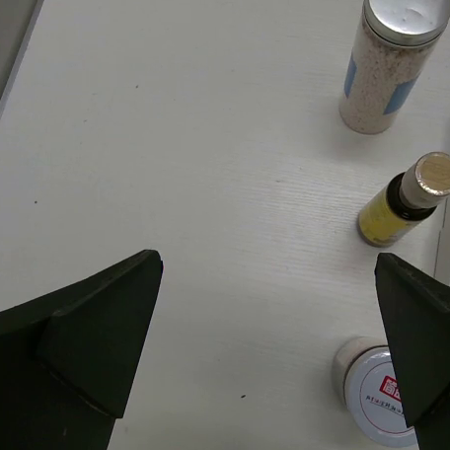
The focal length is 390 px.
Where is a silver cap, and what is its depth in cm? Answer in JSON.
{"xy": [409, 10], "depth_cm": 25.5}
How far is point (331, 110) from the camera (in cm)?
39.8
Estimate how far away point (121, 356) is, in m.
0.116
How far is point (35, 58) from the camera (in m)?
0.421
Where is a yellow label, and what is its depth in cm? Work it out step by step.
Pixel: (382, 227)
Endpoints: (368, 203), (397, 238)
Span in pixels = √((397 - 368)² + (238 - 203)²) = 45 px
Real span ≈ 3.7 cm
Distance = focal length · real span / span in pixels = 390 · 3.7 / 45 = 32.1 cm
